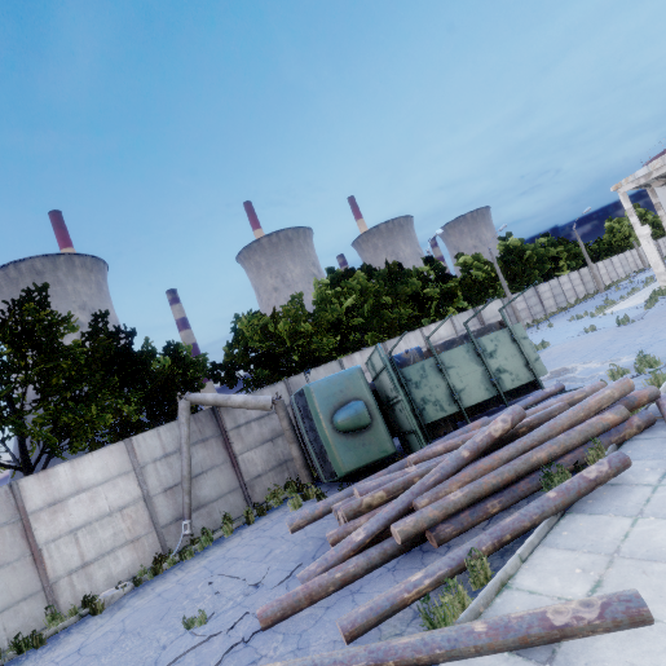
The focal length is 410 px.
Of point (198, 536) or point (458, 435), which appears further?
point (198, 536)

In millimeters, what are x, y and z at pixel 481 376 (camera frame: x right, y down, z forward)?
(5059, 1549, 14508)

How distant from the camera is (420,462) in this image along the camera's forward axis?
30.1ft

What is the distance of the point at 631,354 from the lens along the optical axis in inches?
624

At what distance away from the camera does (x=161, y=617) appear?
8.20 meters

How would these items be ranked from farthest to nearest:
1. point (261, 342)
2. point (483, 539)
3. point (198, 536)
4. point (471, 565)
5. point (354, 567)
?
point (261, 342) > point (198, 536) > point (354, 567) > point (483, 539) > point (471, 565)

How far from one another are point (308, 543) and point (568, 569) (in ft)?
18.1

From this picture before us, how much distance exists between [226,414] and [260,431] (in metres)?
1.40

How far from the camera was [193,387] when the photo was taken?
19.6 metres

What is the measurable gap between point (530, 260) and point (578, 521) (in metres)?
47.3

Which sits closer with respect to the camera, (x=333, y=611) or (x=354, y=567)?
(x=333, y=611)

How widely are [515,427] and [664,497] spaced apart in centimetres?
294

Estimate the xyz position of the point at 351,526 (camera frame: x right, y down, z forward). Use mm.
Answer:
(325, 3710, 7815)

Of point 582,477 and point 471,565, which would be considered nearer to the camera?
point 471,565

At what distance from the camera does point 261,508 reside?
12617 mm

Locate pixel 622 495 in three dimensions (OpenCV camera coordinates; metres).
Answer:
(4.56, 2.60, 6.77)

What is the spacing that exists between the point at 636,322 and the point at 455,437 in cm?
1829

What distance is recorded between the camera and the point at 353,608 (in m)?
6.24

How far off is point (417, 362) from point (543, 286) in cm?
4021

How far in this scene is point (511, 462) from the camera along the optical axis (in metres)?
7.91

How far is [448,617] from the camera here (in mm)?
5142

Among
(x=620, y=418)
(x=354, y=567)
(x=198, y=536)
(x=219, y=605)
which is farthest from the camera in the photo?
(x=198, y=536)

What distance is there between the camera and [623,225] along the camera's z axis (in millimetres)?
76342
